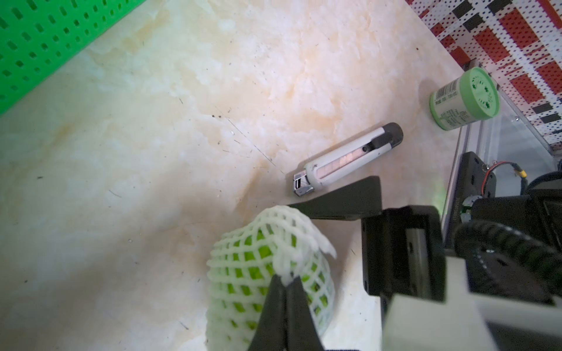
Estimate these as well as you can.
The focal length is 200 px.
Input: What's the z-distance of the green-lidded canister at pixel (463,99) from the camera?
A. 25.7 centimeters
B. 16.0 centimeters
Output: A
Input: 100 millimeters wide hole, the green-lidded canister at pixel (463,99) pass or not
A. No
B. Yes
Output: B
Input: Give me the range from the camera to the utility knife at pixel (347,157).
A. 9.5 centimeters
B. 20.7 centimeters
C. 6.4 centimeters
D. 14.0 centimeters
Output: B
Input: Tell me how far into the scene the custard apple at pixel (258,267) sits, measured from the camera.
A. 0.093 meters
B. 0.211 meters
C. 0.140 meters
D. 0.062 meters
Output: A
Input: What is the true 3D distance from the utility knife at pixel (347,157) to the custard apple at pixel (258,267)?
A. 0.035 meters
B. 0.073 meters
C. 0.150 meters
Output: C
